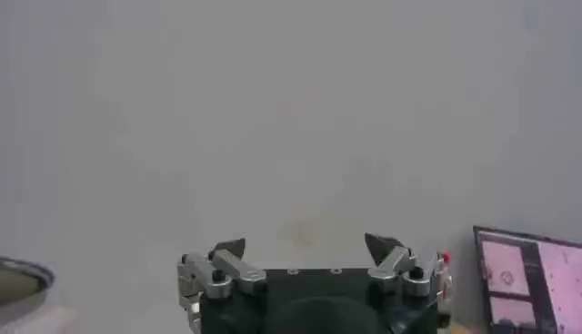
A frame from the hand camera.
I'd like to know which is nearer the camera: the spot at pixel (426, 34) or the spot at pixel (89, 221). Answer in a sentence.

The spot at pixel (89, 221) sits closer.

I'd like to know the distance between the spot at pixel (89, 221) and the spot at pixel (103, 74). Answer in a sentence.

My estimate is 34.7 centimetres.

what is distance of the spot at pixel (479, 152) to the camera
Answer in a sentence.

I'd say 78.0 centimetres.

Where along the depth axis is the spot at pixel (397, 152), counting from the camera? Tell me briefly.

Somewhere near 75.3 centimetres.

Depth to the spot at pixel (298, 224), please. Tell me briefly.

About 71.3 centimetres.

